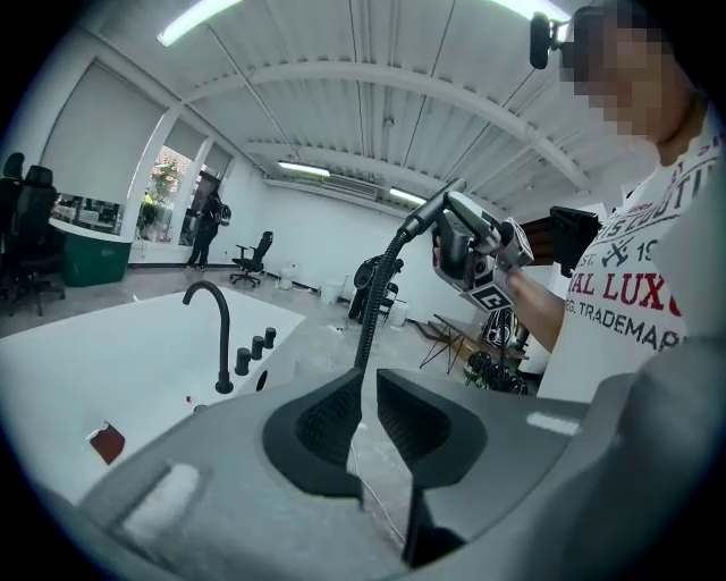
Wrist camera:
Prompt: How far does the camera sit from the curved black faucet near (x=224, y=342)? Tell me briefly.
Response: About 0.37 m.

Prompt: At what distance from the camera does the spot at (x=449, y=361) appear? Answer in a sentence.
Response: It's roughly 2.28 m from the lens.

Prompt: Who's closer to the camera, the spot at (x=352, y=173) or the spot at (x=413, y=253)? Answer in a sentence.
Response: The spot at (x=352, y=173) is the nearer one.

